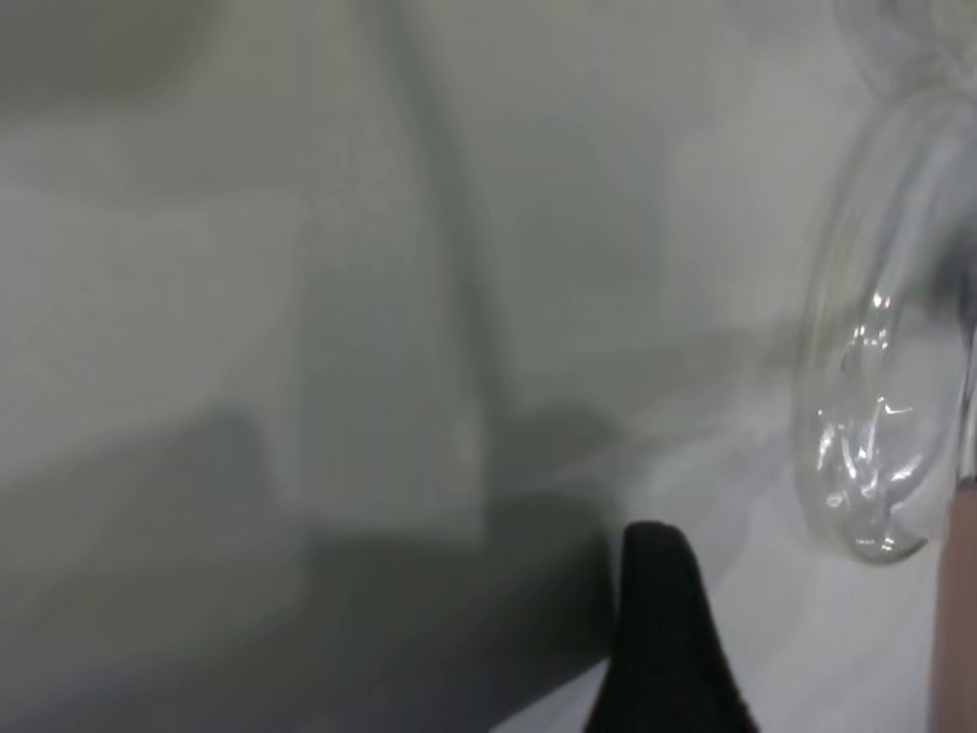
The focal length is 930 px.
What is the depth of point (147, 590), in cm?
8.2
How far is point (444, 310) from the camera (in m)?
0.100
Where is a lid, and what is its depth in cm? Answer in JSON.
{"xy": [883, 358], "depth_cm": 18.9}
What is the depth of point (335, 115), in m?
0.086
